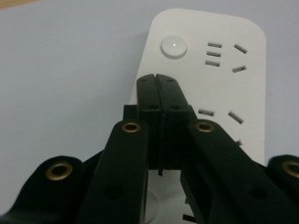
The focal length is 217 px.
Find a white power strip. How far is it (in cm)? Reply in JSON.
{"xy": [222, 70], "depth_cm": 11.6}
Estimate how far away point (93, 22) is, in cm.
17.4
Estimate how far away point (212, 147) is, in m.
0.066
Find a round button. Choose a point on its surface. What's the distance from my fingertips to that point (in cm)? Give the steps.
Where the fingertips would meet: pixel (150, 95), depth: about 10.8 cm
Round button: pixel (174, 46), depth: about 12.1 cm
Ahead = object depth - fingertip depth = 12.1 - 10.8 = 1.3 cm
Right of the fingertips: about 1.4 cm
Down from the fingertips: about -2.8 cm
Straight-line distance = sqrt(ahead^2 + right^2 + down^2) = sqrt(1.3^2 + 1.4^2 + (-2.8)^2) = 3.4 cm
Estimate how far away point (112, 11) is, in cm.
17.8
